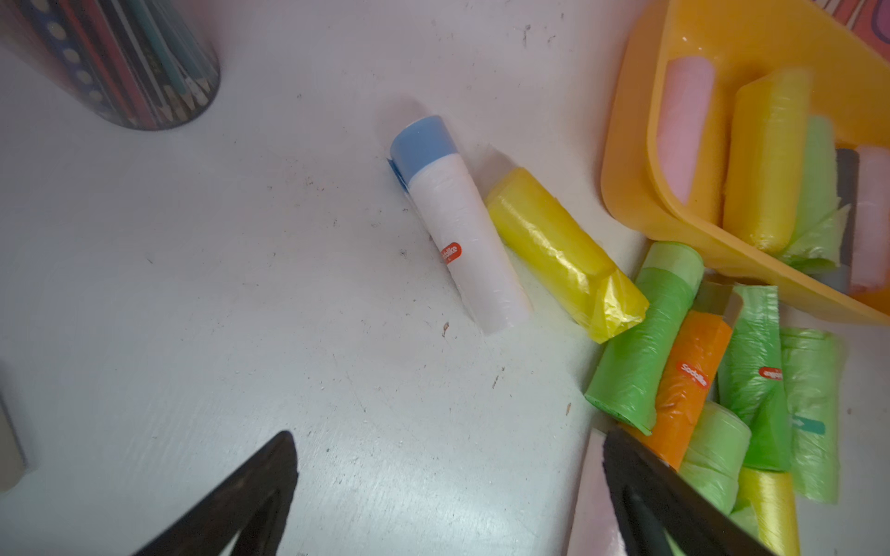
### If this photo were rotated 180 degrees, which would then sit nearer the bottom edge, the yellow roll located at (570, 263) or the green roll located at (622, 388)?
the yellow roll

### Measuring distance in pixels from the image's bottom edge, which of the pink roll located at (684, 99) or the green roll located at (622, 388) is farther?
the pink roll

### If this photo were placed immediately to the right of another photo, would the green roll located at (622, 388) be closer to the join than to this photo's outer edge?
no

